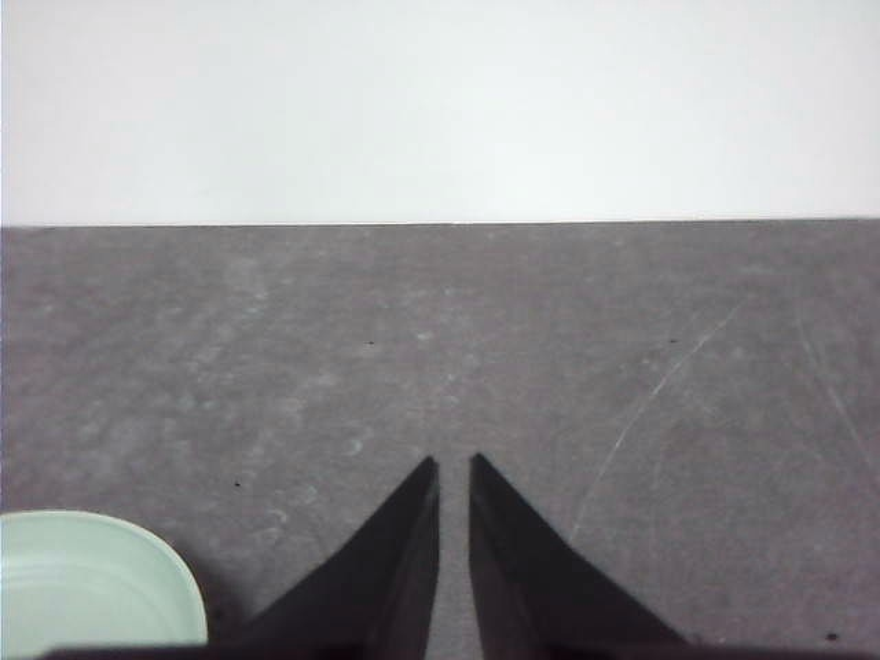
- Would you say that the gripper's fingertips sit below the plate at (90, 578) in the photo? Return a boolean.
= False
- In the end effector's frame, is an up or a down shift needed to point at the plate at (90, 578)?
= Down
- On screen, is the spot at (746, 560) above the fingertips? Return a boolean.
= False
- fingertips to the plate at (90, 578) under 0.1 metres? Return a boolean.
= False
